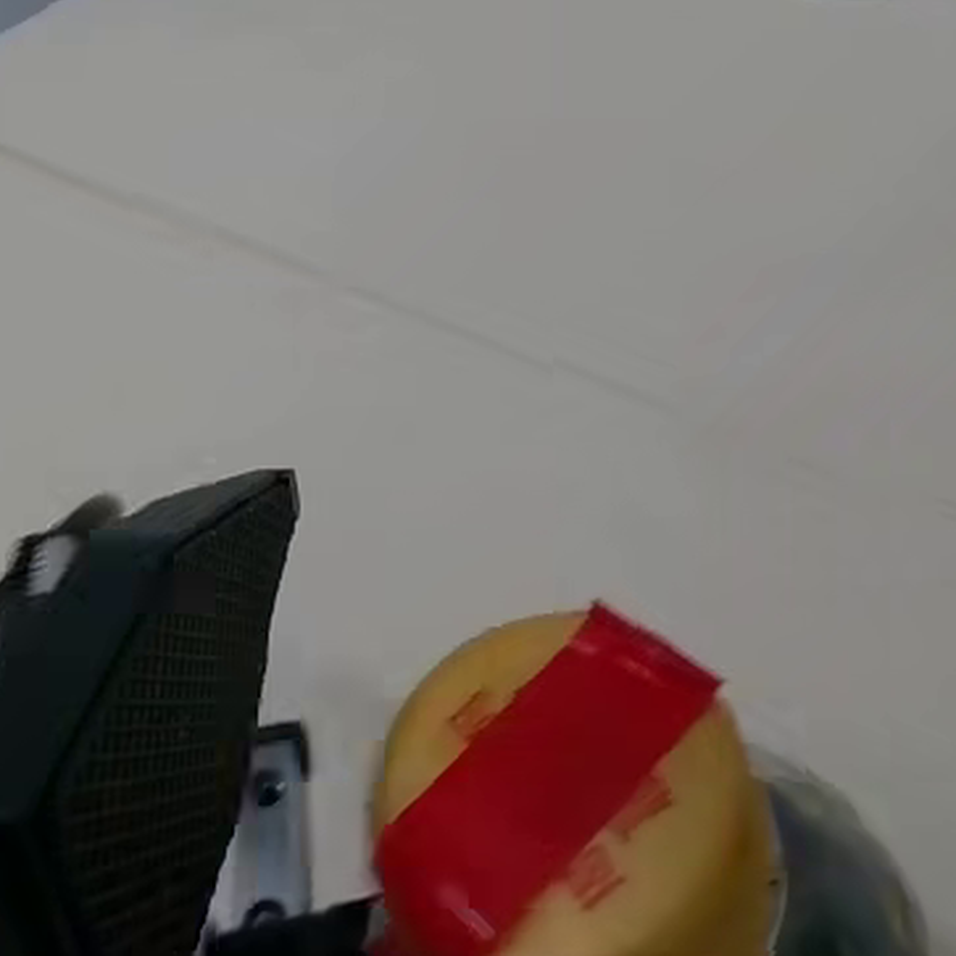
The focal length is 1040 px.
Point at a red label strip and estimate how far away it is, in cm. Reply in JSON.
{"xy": [528, 825], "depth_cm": 8.7}
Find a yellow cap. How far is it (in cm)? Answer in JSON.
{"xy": [649, 941], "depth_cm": 8.2}
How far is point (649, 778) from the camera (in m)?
0.089
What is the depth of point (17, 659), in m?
0.065
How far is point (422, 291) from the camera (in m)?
0.390
